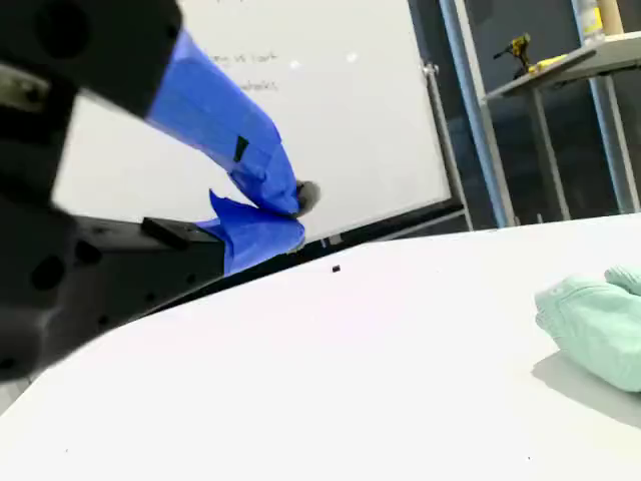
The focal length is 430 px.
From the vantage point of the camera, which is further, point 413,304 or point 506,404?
point 413,304

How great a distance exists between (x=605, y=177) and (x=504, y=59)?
610 millimetres

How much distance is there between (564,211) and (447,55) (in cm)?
78.9

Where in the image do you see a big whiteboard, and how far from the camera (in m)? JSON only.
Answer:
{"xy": [331, 100], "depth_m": 1.108}

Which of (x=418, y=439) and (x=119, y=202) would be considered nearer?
(x=418, y=439)

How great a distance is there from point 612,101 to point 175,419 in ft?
5.900

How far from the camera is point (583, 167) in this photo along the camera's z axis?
1643mm

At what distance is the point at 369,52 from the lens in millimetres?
1157

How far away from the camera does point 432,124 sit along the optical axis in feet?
4.109

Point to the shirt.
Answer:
[601, 321]

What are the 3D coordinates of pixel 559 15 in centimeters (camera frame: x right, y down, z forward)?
(75.8, -83.5, 155.1)

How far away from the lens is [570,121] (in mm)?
1630

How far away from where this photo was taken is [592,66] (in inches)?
55.65

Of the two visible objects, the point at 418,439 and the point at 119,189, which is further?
the point at 119,189

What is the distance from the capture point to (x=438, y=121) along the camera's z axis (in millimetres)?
1308

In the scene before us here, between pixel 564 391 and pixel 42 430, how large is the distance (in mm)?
350

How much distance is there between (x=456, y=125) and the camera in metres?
1.702

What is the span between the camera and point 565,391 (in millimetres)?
178

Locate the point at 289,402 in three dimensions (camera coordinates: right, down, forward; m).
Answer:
(-0.030, 0.105, 0.243)
